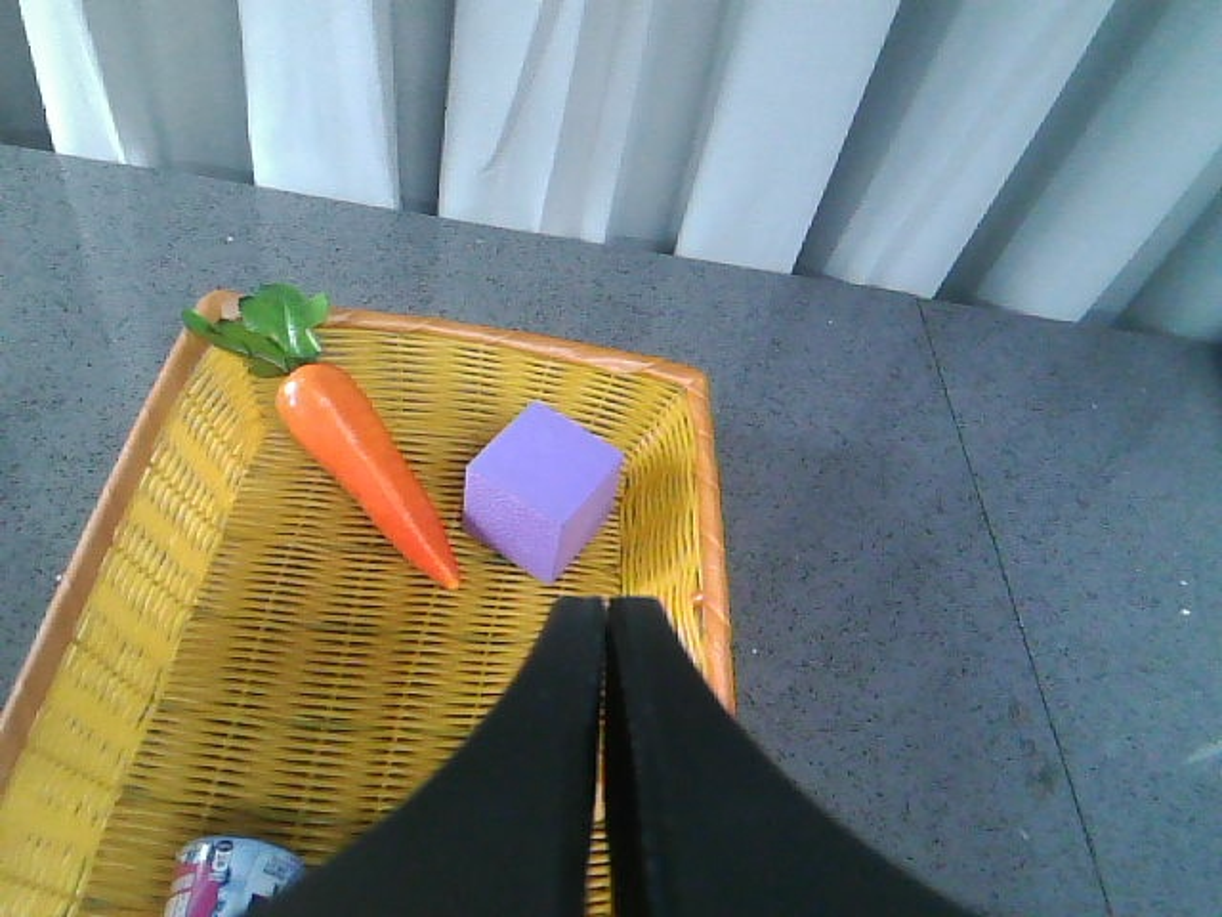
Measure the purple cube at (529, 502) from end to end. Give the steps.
Physical size ≈ 7.9 cm
Edge pixels: (498, 550), (581, 426)
Size in the image = √((581 - 498)² + (550 - 426)²) = 149 px
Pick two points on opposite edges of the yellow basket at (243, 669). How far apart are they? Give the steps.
Physical size ≈ 29.5 cm
Edge pixels: (41, 629), (725, 575)
Size in the image = √((725 - 41)² + (629 - 575)²) = 686 px
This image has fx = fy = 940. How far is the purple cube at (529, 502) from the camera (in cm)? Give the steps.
Depth = focal length · physical size / size in the image = 940 · 7.9 / 149 = 49.8 cm
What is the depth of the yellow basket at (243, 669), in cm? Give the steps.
Depth = focal length · physical size / size in the image = 940 · 29.5 / 686 = 40.4 cm
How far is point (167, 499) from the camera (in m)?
0.447
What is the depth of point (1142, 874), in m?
0.483
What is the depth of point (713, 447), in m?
0.523
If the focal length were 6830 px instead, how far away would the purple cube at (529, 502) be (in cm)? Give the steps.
Depth = focal length · physical size / size in the image = 6830 · 7.9 / 149 = 362.1 cm
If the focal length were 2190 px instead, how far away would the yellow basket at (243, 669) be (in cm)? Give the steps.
Depth = focal length · physical size / size in the image = 2190 · 29.5 / 686 = 94.2 cm
